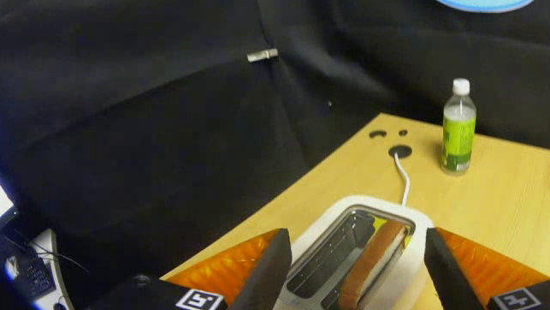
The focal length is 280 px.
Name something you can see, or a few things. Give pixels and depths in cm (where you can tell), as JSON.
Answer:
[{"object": "toaster", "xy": [344, 283]}, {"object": "wooden table", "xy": [536, 231], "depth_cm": 28.5}, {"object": "green-labelled bottle", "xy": [458, 128], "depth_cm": 41.7}]

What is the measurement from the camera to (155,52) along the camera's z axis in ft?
2.122

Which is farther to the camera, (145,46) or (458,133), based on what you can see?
(145,46)

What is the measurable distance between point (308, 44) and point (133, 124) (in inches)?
22.25

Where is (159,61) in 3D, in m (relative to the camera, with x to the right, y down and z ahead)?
(-0.323, -0.258, 0.660)

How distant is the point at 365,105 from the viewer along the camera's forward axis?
0.797m

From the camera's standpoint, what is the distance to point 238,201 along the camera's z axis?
0.889 metres

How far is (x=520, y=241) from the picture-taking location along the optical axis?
29.1 cm

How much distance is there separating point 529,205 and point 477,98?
1.067ft

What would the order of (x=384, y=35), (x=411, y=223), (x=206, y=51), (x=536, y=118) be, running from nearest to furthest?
1. (x=411, y=223)
2. (x=536, y=118)
3. (x=384, y=35)
4. (x=206, y=51)

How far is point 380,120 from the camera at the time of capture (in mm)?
743

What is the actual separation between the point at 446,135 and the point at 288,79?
1.800 ft

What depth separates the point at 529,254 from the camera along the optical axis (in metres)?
0.264

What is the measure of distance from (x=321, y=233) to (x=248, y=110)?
0.631 meters

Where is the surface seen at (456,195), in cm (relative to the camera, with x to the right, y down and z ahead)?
(32.0, 9.6, 42.8)

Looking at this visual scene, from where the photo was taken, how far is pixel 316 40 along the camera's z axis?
76.5cm

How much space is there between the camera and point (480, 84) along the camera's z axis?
489mm

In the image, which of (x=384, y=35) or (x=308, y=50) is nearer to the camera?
(x=384, y=35)
